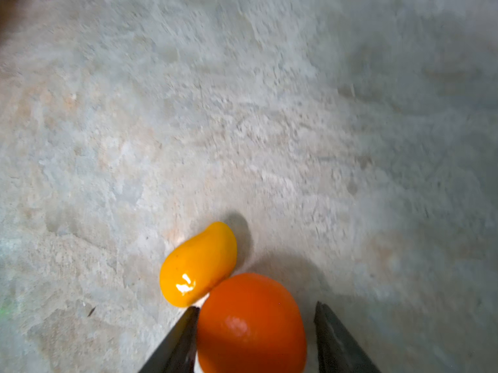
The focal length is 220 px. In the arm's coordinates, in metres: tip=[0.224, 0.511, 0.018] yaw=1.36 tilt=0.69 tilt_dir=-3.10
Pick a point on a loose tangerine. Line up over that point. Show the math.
Loose tangerine: pixel (248, 334)
Where the gripper would land: (253, 318)
Gap right in the picture: about 0.004 m
Gap up in the picture: about 0.002 m
Picture right, in the arm's axes = (cos(yaw), sin(yaw)) = (cos(1.36), sin(1.36)) = (0.209, 0.978)
Picture up, in the arm's axes = (-sin(yaw), cos(yaw)) = (-0.978, 0.209)
Move = gap right * picture right + gap up * picture up = 0.004 * (0.209, 0.978) + 0.002 * (-0.978, 0.209) = (-0.001, 0.004) m
Goal = tip + move = (0.224, 0.511) + (-0.001, 0.004) = (0.223, 0.515) m
Length of the move = sqrt((-0.001)^2 + 0.004^2) = 0.004 m
Lined up before the move (within 0.02 m)? 0.004 < 0.02, so yes
